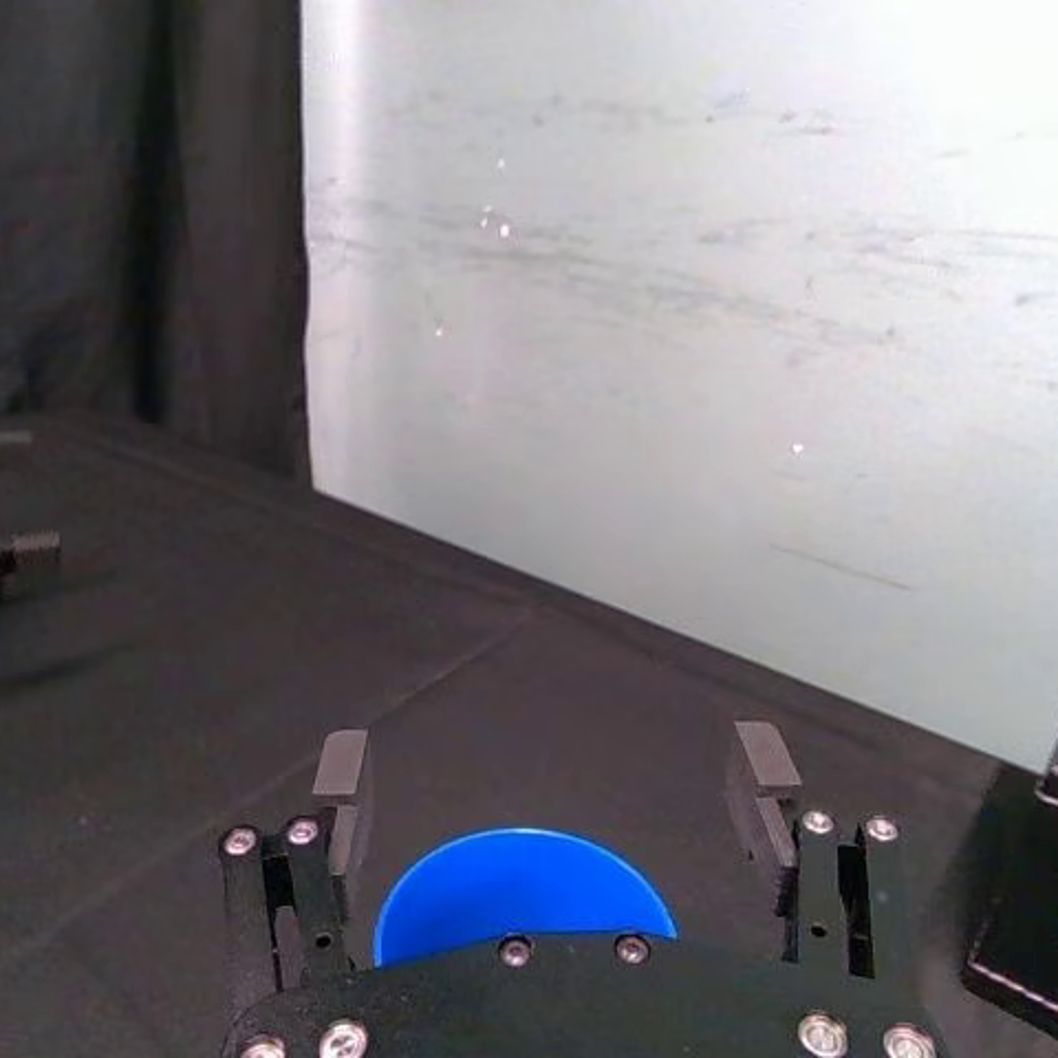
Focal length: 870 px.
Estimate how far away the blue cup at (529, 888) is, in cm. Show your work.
Real span ≈ 5.9 cm
Edge pixels: (386, 902), (645, 878)
Span in pixels = √((645 − 386)² + (902 − 878)²) = 260 px
Depth = focal length × real span ÷ span in pixels = 870 × 5.9 ÷ 260 = 19.7 cm
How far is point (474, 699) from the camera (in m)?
0.44
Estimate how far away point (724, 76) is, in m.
0.64
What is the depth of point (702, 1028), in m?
0.11
